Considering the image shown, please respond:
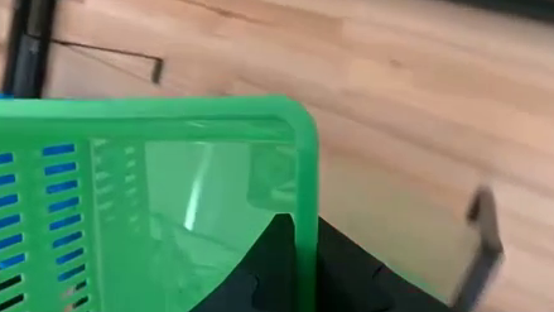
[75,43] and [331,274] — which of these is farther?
[75,43]

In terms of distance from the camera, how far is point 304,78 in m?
0.452

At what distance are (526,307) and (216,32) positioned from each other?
43.5 centimetres

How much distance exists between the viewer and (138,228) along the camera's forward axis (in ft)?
0.592

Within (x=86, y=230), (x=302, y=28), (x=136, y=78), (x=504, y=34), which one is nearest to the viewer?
(x=86, y=230)

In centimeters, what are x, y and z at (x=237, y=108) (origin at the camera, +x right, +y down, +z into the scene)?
(-0.9, -1.0, 8.8)

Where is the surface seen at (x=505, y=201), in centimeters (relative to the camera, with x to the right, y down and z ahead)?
(20.9, 4.2, 37.6)

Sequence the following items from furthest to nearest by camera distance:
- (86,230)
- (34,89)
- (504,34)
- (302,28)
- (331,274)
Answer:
(34,89) > (302,28) > (504,34) > (86,230) > (331,274)

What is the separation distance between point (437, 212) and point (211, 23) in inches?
13.23

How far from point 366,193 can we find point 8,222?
1.139ft

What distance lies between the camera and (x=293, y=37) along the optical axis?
0.454 m

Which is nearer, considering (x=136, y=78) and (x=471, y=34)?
(x=471, y=34)

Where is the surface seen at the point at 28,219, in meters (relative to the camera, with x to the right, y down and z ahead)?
(-0.094, 0.024, 0.149)

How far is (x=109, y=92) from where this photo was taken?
587 mm

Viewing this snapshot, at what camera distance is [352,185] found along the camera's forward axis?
43.8cm

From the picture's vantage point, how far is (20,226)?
0.483 feet

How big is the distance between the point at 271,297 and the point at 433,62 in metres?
0.381

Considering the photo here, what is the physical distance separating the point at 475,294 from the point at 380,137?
192 mm

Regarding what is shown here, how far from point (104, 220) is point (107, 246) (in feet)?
0.040

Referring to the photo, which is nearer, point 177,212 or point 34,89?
point 177,212

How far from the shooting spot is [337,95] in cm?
43.7

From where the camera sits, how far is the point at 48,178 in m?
0.154

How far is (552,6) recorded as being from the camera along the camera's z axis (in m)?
0.351
